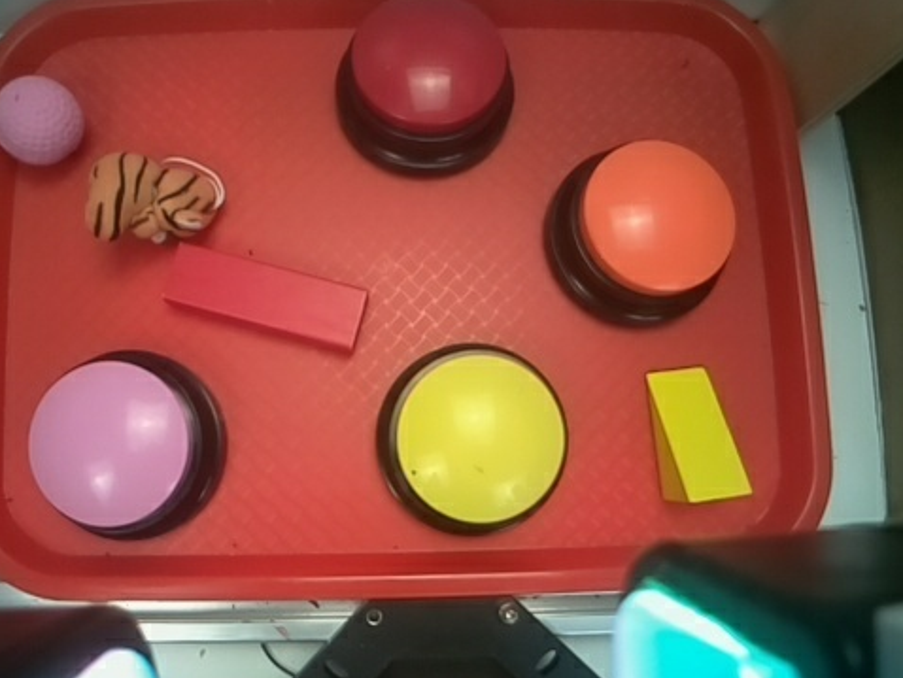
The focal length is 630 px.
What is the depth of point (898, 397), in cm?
29.5
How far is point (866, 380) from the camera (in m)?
0.304
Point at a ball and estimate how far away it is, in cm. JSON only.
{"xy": [38, 119], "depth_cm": 26.6}
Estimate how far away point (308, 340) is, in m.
0.286
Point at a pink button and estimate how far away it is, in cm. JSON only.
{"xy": [116, 444], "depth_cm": 25.7}
